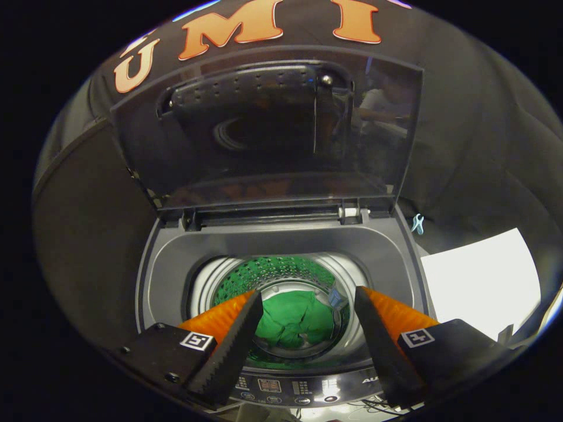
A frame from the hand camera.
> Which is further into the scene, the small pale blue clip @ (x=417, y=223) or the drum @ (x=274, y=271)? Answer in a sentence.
The farther one is the small pale blue clip.
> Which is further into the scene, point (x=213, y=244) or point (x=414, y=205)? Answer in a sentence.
The farther one is point (x=414, y=205).
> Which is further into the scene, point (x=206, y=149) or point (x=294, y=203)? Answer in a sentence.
The farther one is point (x=294, y=203).
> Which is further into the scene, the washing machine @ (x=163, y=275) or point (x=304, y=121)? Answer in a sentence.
The farther one is the washing machine @ (x=163, y=275).
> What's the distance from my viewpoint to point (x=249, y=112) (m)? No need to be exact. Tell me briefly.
Close to 0.16 meters.
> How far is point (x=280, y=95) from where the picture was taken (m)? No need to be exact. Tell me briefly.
0.15 meters or so.
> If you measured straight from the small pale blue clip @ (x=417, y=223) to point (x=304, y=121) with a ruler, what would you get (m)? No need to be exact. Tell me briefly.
Just about 1.22 meters.
